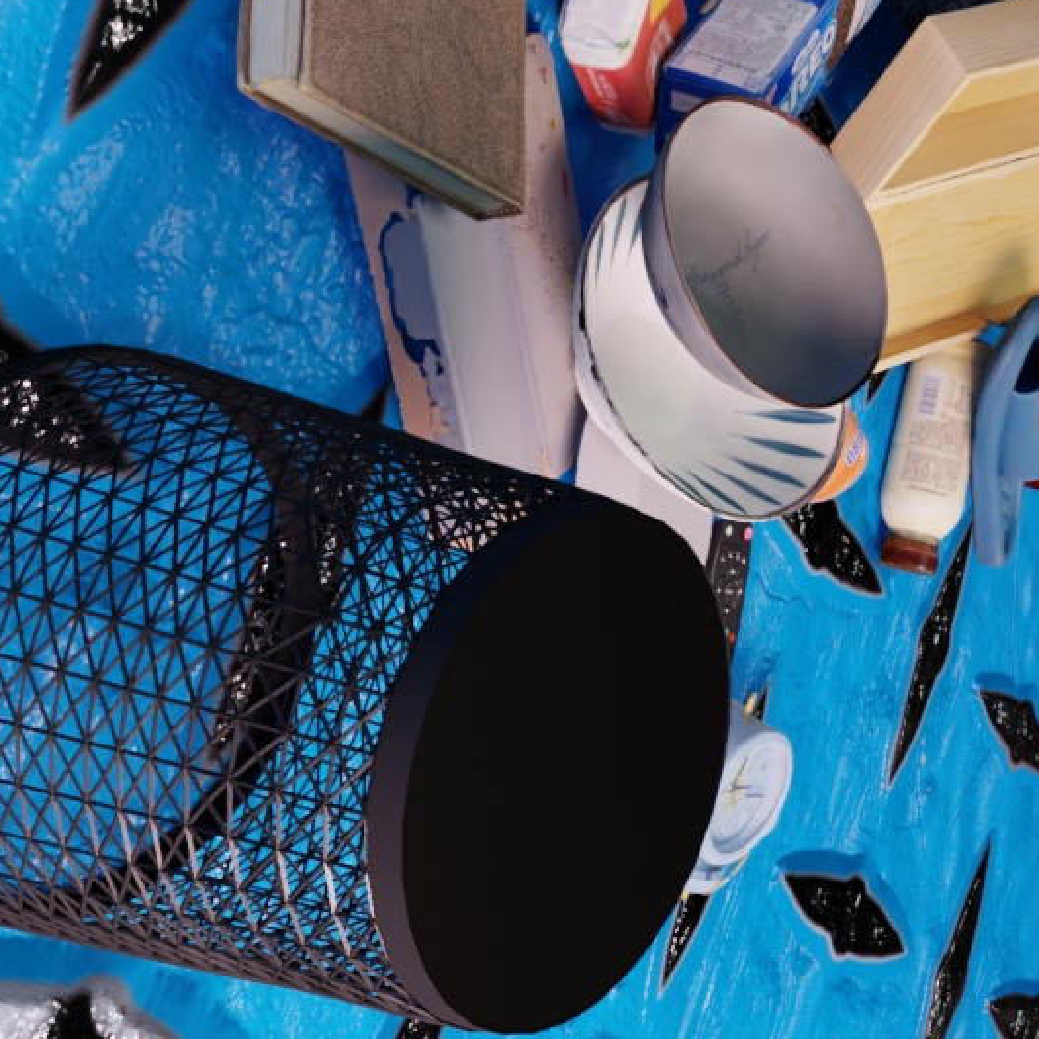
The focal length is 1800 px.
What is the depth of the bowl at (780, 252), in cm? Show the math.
Edge pixels: (764, 103), (764, 398)
Actual span ~ 13.7 cm
Span in pixels = 398 - 103 = 295 px
Depth = focal length * actual span / span in pixels = 1800 * 13.7 / 295 = 83.6 cm
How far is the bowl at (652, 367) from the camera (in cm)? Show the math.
Edge pixels: (584, 244), (809, 502)
Actual span ~ 16.8 cm
Span in pixels = sqrt((809 - 584)**2 + (502 - 244)**2) = 342 px
Depth = focal length * actual span / span in pixels = 1800 * 16.8 / 342 = 88.4 cm
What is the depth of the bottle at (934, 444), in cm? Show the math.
Edge pixels: (949, 345), (911, 573)
Actual span ~ 15.6 cm
Span in pixels = sqrt((949 - 911)**2 + (573 - 345)**2) = 231 px
Depth = focal length * actual span / span in pixels = 1800 * 15.6 / 231 = 121.6 cm
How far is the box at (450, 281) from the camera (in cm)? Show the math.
Edge pixels: (534, 35), (560, 476)
Actual span ~ 20.6 cm
Span in pixels = sqrt((560 - 534)**2 + (476 - 35)**2) = 442 px
Depth = focal length * actual span / span in pixels = 1800 * 20.6 / 442 = 83.9 cm
